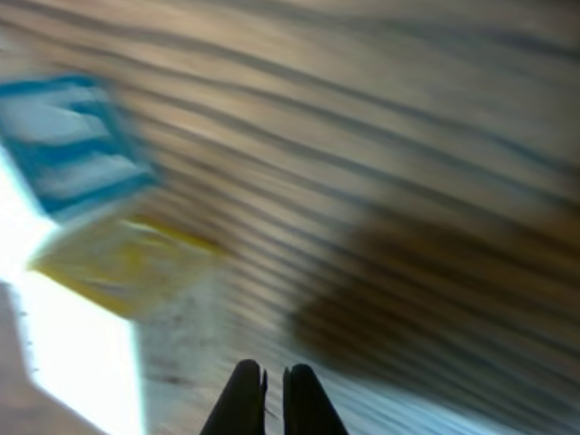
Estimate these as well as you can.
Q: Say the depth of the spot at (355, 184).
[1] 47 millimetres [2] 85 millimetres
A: 2
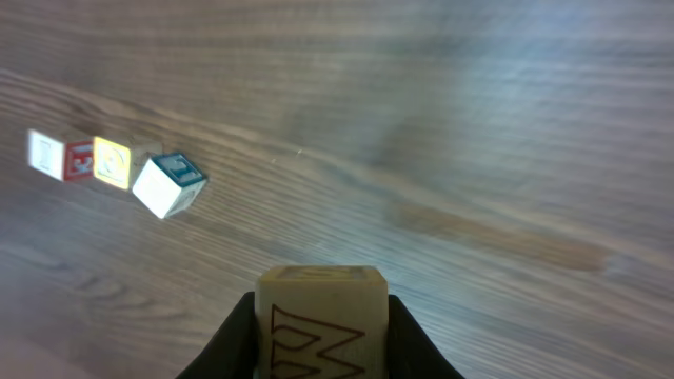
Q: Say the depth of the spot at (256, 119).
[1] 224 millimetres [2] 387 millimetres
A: 1
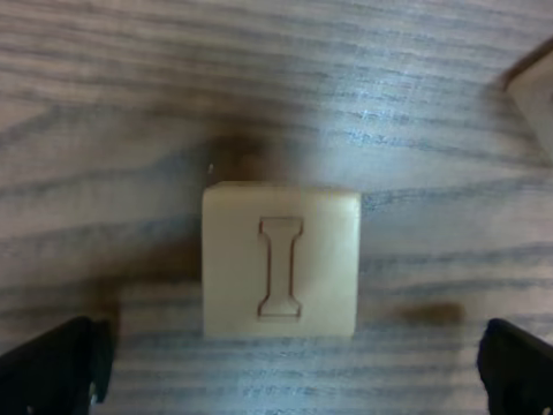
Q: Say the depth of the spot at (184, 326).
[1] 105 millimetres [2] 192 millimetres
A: 1
